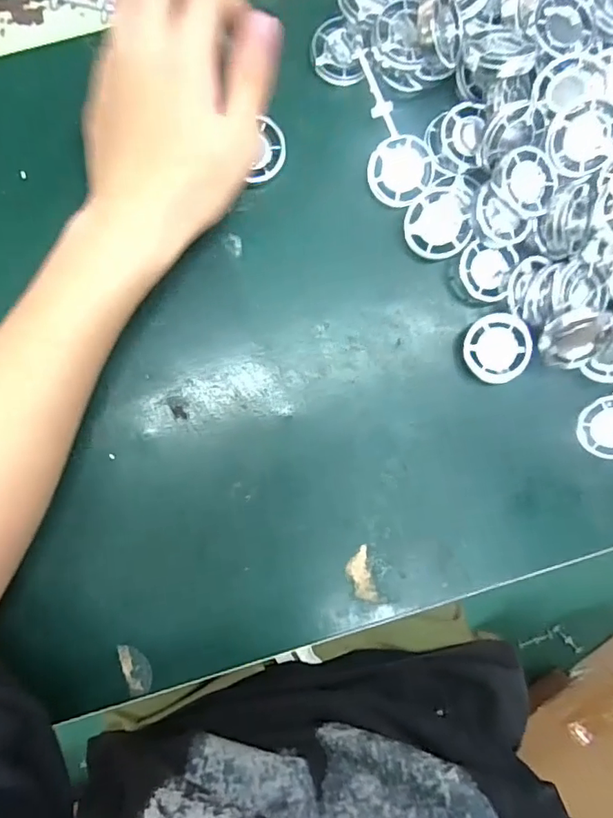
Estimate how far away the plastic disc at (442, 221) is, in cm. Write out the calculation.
Edge pixels: (438, 187), (438, 261)
Physical size: about 4.5 cm
Size in pixels = 261 - 187 = 74 px
Focal length: about 530 px
Depth = focal length * physical size / size in pixels = 530 * 4.5 / 74 = 32.2 cm
